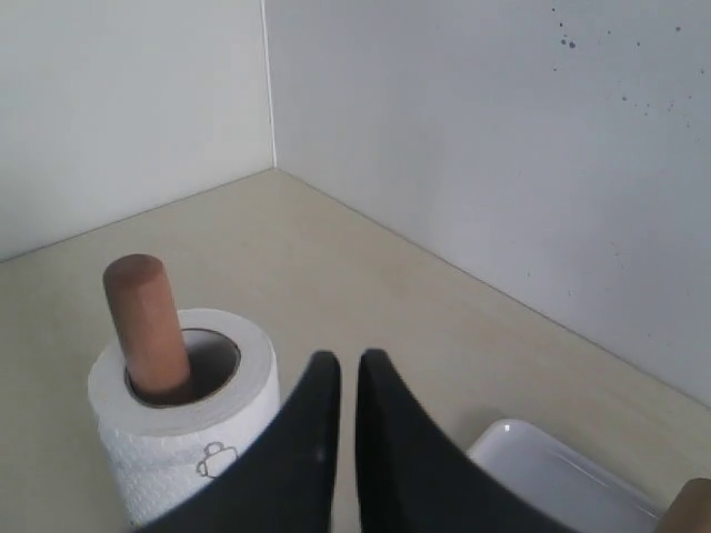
depth from camera for the paper towel roll at pixel (183, 422)
Report lengths in inches.
7.7 inches
Would you say the dowel at pixel (146, 322) or the spot at pixel (657, 465) is farther from the camera?
the spot at pixel (657, 465)
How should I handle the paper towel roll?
Grip it gently so the soft paper isn't crushed or torn.
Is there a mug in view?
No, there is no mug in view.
Would you say the spot at pixel (300, 123) sits under 79 inches away from the camera?
yep
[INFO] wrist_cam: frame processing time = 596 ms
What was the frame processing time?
596 ms.
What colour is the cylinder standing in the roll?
Reddish brown.
